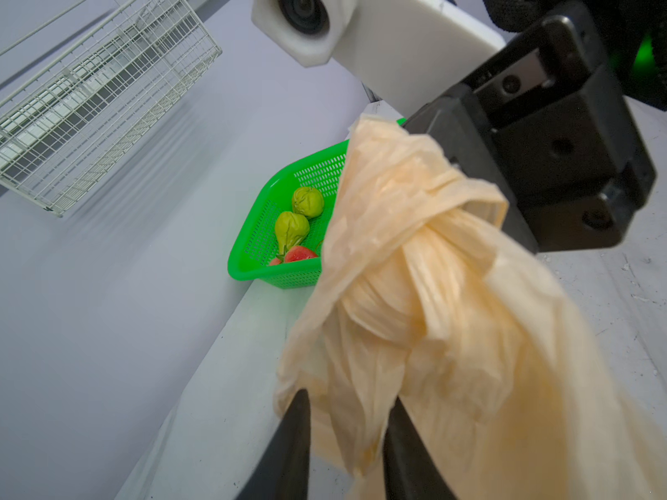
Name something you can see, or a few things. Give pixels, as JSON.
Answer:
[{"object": "knot", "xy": [409, 259]}]

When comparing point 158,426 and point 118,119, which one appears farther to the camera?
point 158,426

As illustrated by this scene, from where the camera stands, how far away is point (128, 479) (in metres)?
0.484

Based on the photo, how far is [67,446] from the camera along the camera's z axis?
0.446 meters

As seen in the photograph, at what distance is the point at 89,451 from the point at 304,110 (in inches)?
28.26

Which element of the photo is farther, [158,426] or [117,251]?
[158,426]

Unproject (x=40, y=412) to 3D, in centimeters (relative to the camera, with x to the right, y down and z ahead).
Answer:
(-41.3, 21.5, 42.3)

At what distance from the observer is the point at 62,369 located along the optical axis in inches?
17.06

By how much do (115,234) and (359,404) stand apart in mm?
514

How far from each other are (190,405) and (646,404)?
0.588 m

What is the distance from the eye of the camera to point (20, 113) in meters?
0.357

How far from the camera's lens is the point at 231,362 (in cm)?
50.6

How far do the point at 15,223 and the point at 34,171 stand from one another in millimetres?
68

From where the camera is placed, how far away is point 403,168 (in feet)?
0.264

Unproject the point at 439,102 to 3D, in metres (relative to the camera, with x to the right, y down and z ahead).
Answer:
(0.036, -0.047, 0.093)

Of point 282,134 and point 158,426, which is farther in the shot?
point 282,134

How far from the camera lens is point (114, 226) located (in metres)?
0.455

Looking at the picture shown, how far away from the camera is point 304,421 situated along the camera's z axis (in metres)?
0.080
